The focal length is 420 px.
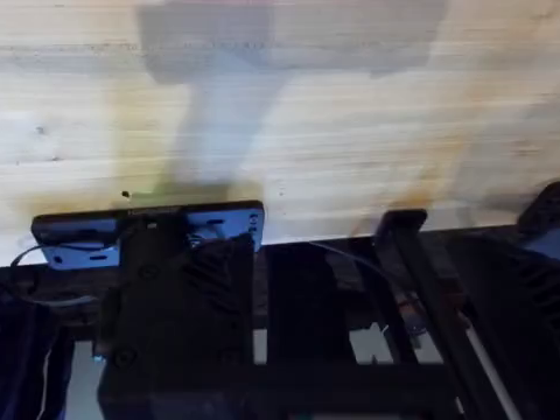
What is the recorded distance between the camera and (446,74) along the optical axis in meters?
0.32

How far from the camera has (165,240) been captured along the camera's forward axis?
1.156ft

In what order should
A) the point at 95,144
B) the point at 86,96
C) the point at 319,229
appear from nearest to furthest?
the point at 86,96, the point at 95,144, the point at 319,229

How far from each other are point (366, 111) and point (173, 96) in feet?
0.48

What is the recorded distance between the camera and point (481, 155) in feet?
1.30

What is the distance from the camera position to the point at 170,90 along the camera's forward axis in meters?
0.29

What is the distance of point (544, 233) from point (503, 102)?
0.666 feet

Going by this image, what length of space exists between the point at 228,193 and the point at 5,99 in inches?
7.08

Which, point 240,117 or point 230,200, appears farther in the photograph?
point 230,200

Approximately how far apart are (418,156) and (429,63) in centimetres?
9.4

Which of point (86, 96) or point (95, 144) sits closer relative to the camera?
point (86, 96)

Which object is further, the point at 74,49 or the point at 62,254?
the point at 62,254

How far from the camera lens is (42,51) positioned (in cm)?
25.0

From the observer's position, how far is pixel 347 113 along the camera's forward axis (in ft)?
1.09

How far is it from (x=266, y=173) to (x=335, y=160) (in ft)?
0.20

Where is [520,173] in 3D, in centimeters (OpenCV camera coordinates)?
(23.4, -3.6, 42.9)

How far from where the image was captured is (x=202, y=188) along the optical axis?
1.191 feet

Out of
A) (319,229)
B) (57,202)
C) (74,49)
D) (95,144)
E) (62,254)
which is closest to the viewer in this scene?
(74,49)

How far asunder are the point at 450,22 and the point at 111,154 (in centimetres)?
25.6

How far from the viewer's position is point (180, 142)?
322mm

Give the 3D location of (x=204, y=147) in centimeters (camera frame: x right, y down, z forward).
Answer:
(-5.9, -4.9, 33.0)

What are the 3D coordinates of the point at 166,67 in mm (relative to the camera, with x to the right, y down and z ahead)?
(-74, -93, 273)

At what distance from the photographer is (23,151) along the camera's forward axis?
11.81 inches
